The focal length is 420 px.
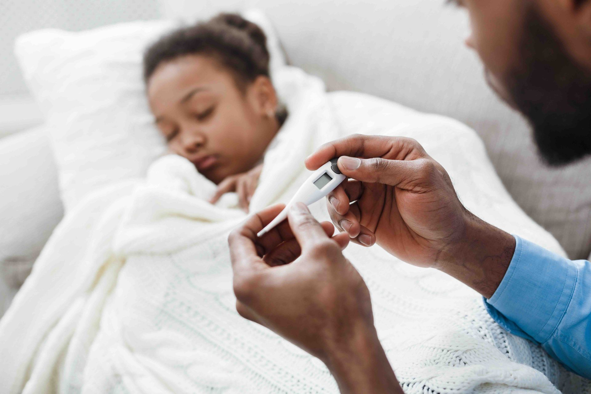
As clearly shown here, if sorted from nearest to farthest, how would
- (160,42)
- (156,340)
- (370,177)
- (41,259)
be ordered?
(370,177) < (156,340) < (41,259) < (160,42)

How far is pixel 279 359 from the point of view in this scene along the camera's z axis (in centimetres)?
57

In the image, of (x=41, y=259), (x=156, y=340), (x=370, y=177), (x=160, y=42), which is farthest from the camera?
(x=160, y=42)

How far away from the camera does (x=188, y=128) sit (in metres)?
0.98

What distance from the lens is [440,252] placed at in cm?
53

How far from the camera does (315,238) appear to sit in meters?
0.37

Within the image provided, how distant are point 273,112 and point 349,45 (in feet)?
0.82

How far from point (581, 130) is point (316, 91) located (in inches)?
22.4

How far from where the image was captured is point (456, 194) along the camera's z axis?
508 millimetres

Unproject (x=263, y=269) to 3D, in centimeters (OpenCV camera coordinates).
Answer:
(-3, 7, 38)

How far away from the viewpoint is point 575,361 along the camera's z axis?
1.71ft

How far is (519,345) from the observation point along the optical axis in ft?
1.69

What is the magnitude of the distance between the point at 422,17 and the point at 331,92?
0.29m

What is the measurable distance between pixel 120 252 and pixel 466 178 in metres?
0.60

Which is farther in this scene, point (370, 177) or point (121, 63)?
point (121, 63)

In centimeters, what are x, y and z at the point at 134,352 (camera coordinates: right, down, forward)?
(-24, 23, 62)

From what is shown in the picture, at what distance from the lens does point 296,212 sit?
16.3 inches

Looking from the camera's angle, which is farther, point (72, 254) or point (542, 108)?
point (72, 254)

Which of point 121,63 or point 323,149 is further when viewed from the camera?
point 121,63

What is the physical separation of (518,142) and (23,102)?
1.36m

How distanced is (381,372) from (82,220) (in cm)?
66

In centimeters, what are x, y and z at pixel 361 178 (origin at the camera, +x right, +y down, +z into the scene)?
(7, -2, 46)

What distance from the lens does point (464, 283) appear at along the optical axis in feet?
1.83
